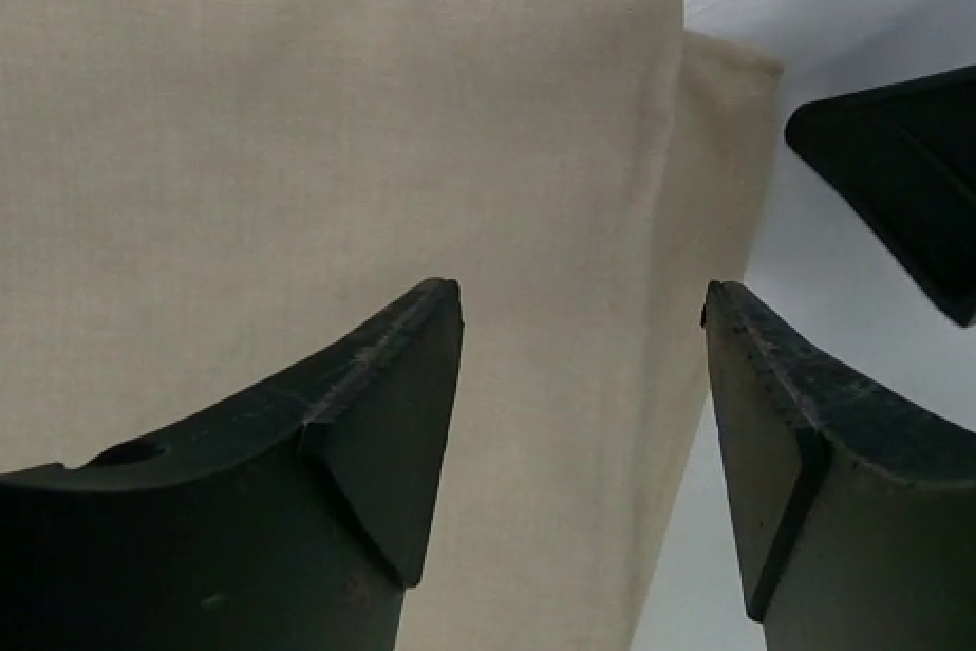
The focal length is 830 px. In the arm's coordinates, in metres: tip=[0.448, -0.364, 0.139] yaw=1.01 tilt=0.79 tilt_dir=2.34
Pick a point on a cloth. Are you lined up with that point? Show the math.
Cloth: pixel (220, 129)
Where the gripper would land, going straight down: (510, 208)
Gap right in the picture ≈ -0.084 m
Gap up in the picture ≈ 0.026 m
Picture right, in the arm's axes = (cos(yaw), sin(yaw)) = (cos(1.01), sin(1.01)) = (0.532, 0.847)
Picture up, in the arm's axes = (-sin(yaw), cos(yaw)) = (-0.847, 0.532)
Move = gap right × picture right + gap up × picture up = -0.084 × (0.532, 0.847) + 0.026 × (-0.847, 0.532) = (-0.067, -0.057) m
Target = tip + move = (0.448, -0.364) + (-0.067, -0.057) = (0.381, -0.421) m
Length of the move = √((-0.067)² + (-0.057)²) = 0.088 m
Lined up (within 0.02 m)? 0.088 ≥ 0.02, so no
